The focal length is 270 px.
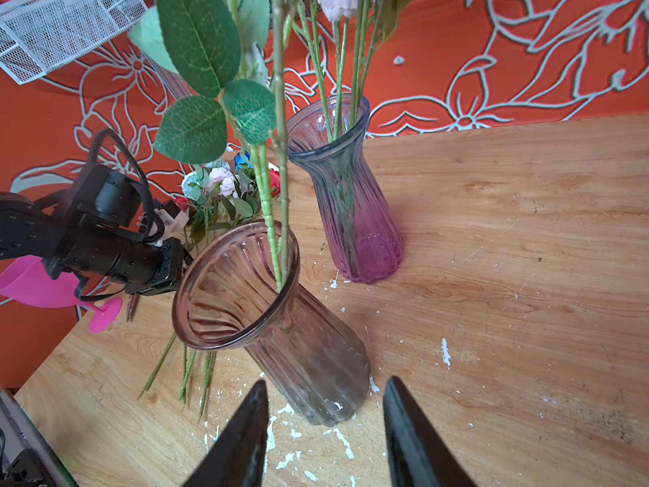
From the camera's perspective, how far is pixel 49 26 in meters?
0.476

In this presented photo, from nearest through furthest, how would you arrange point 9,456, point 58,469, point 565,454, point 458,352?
point 565,454 < point 458,352 < point 58,469 < point 9,456

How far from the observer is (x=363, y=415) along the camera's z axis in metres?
0.305

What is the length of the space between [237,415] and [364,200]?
268 millimetres

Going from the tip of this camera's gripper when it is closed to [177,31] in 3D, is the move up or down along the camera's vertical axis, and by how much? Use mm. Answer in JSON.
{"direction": "up", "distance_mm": 138}

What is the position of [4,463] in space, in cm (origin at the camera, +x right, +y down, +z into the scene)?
(-50.2, 32.2, 44.2)

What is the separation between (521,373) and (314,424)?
8.73 inches

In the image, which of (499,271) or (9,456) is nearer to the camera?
(499,271)

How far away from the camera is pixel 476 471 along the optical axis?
9.72 inches

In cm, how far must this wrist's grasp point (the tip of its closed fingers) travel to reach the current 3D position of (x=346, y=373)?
19.1

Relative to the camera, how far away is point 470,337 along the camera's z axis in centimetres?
31.3

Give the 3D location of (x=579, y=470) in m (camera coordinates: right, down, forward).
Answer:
(0.210, 0.174, 0.225)

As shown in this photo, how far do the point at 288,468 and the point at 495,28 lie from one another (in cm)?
65.5

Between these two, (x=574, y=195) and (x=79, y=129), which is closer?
(x=574, y=195)

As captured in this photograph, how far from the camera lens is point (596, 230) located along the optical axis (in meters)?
0.332

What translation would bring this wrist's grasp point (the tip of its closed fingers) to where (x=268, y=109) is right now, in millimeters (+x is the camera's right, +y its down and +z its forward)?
(-34, -120, 59)

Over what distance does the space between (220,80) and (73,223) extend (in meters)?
0.326

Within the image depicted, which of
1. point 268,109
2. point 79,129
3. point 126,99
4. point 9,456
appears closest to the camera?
point 268,109

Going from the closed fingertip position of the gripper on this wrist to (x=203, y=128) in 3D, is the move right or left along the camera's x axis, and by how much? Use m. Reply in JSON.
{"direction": "left", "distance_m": 0.070}

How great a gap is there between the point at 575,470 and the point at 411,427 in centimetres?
27.3

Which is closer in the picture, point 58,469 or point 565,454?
point 565,454

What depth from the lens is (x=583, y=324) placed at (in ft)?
0.924

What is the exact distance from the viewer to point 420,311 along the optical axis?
35.2cm

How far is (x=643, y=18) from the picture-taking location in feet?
1.179

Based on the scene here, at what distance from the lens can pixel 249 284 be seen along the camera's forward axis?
23.6 cm

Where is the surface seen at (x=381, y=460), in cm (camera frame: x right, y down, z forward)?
(5.7, 20.2, 27.6)

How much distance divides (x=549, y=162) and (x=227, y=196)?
0.630 meters
